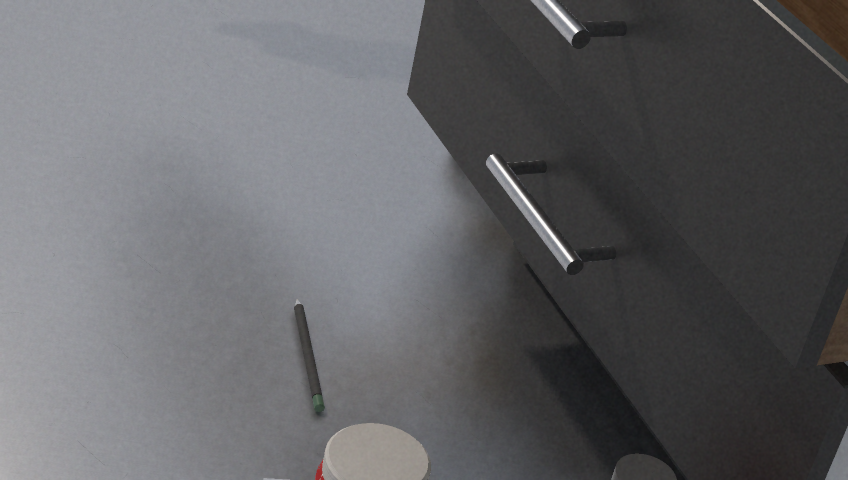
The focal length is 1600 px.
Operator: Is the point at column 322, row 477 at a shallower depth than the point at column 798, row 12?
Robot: Yep
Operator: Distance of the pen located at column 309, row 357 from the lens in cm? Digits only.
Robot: 115.0
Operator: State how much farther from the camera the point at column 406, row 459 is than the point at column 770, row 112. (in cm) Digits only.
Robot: 17.1
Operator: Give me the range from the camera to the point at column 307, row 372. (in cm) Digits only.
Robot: 114.0
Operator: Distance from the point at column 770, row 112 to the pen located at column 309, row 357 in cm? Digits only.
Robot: 50.9
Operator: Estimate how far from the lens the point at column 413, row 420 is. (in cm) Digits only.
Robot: 112.4
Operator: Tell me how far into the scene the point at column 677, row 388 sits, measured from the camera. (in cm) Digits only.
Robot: 87.6
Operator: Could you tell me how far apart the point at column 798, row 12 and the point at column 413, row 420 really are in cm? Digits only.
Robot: 38.0
